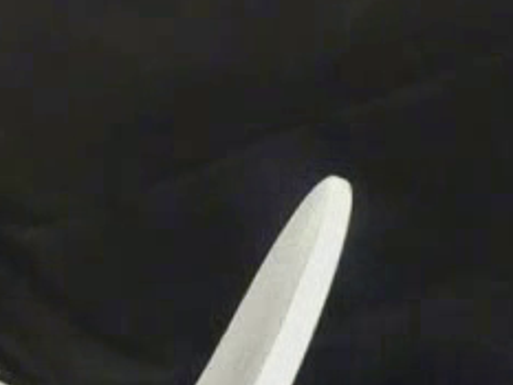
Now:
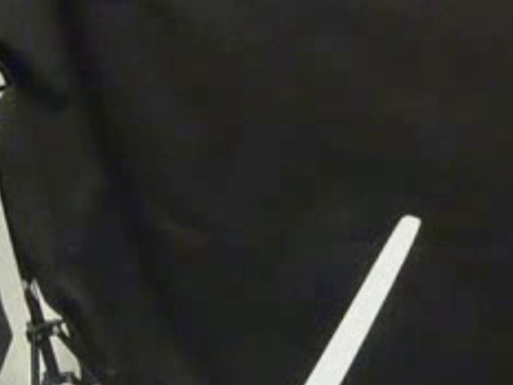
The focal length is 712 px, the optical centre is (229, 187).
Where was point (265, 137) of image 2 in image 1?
[57, 117]
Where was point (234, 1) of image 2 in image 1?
out of view
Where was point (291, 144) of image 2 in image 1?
[80, 113]
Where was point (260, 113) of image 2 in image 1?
[42, 97]
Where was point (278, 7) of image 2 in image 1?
out of view
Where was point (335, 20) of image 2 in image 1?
out of view
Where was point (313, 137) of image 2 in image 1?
[95, 99]
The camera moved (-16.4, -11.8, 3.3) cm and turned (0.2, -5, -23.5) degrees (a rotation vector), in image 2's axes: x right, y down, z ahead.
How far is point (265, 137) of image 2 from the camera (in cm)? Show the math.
Same point in image 1: (57, 117)
Lens distortion: too large to triangulate
Depth by eye ≈ 110.9 cm
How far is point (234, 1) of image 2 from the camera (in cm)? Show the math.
Same point in image 1: out of view, so can't triangulate
Depth by eye ≈ 106.1 cm
